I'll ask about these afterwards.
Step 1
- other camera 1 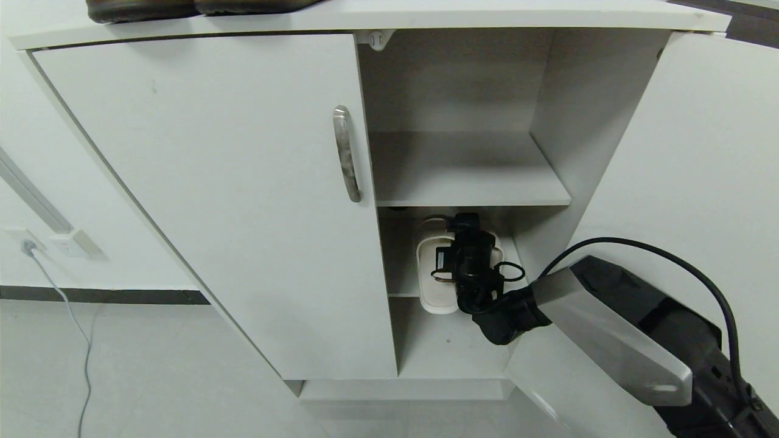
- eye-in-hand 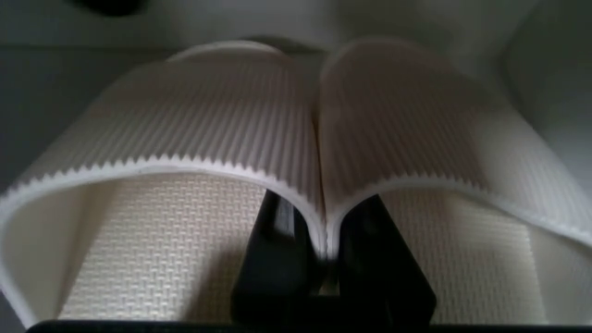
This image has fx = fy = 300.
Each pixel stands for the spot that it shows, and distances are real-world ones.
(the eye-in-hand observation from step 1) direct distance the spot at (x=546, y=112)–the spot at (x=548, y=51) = 1.2 inches
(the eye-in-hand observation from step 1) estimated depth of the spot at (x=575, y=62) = 5.4 inches
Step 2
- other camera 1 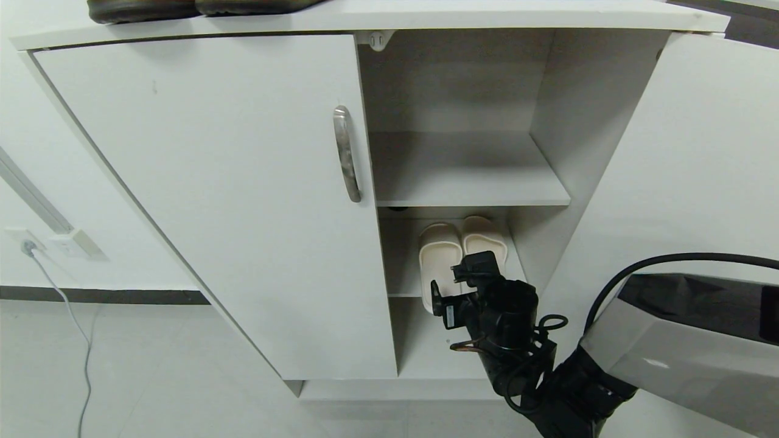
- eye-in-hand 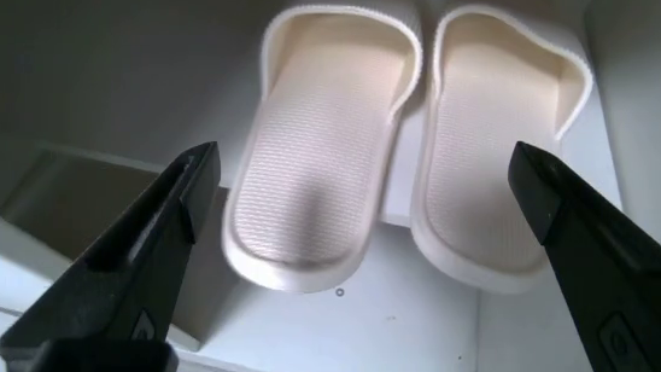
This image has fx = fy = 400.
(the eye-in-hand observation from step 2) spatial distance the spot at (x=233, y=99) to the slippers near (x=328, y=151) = 3.0 inches
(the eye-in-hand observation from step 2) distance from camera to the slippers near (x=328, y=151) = 8.0 inches
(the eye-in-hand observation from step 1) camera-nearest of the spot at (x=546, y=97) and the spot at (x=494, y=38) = the spot at (x=546, y=97)
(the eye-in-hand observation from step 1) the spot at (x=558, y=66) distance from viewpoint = 5.7 inches
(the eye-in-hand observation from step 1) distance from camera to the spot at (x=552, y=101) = 5.9 inches
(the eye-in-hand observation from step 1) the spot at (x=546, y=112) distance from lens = 6.0 inches
